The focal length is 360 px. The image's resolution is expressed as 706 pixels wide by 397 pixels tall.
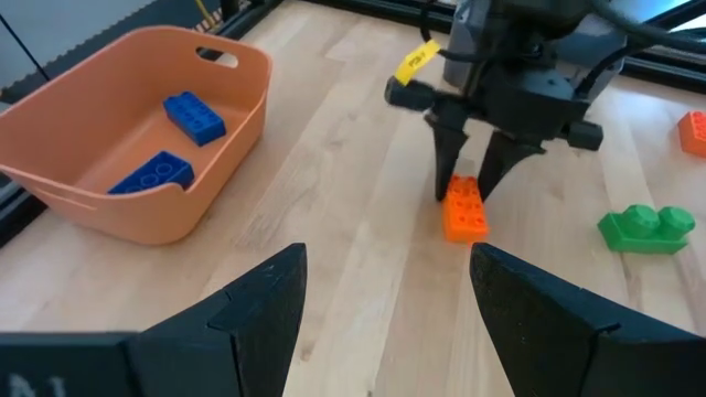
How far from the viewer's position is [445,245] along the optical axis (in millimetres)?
313

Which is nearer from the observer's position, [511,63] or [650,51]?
[511,63]

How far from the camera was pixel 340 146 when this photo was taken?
0.38 metres

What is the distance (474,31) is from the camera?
1.388 ft

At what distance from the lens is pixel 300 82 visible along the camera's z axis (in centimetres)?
44.8

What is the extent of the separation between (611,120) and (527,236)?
258 millimetres

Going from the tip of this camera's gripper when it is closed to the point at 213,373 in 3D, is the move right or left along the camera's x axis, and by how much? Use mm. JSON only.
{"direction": "left", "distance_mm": 31}

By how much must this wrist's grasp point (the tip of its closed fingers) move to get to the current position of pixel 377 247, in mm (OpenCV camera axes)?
(8, 19, 195)

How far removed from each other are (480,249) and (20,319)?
0.31m

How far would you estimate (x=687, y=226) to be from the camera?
306 mm

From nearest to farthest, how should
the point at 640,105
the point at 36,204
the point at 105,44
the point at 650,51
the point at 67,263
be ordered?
the point at 67,263 < the point at 36,204 < the point at 640,105 < the point at 650,51 < the point at 105,44

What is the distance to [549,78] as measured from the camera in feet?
0.83

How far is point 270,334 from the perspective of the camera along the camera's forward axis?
7.5 cm

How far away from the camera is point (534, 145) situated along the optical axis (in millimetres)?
294

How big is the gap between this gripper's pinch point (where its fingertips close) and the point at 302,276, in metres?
0.03

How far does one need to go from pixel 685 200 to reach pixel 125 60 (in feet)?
1.91

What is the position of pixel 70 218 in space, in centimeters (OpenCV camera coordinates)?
(-22.2, 1.3, 27.4)

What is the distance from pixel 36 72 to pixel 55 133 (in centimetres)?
215.8

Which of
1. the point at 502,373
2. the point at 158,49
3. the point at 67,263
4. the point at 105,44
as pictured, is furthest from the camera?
the point at 105,44

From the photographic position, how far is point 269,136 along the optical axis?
381 millimetres

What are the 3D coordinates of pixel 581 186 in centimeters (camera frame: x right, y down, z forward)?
(23.9, -1.6, 37.6)

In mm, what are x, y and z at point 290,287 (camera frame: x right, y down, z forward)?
(-16, 21, 87)

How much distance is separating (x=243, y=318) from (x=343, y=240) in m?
0.24

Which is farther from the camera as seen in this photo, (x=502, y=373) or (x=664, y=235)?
(x=664, y=235)

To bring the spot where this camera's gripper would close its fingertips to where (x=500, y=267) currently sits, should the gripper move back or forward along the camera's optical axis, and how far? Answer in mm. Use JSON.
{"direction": "back", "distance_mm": 22}

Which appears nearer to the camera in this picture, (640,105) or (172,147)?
(172,147)

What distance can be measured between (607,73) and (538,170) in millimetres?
139
